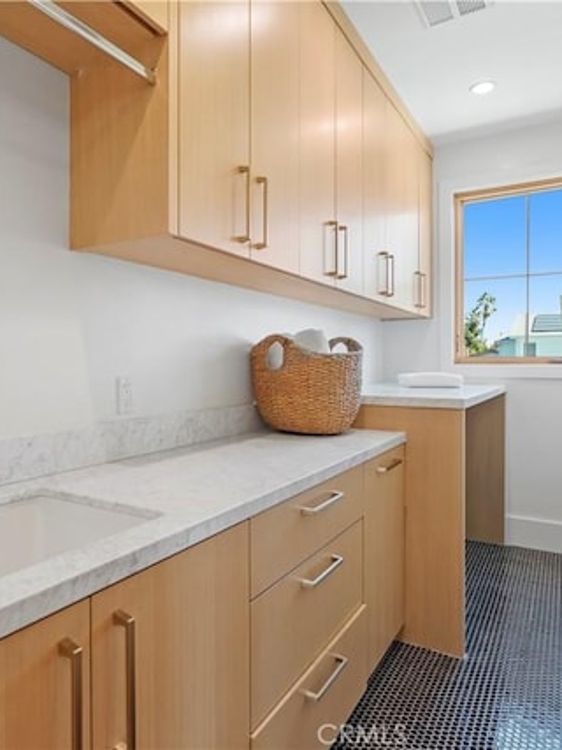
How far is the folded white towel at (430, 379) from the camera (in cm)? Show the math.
Edges: (397, 380), (464, 380)
Physical size ≈ 33.5 cm
Size in the image = 464 − 397 = 67 px
Focal length ≈ 550 px
Depth = focal length × physical size / size in the image = 550 × 33.5 / 67 = 275.0 cm
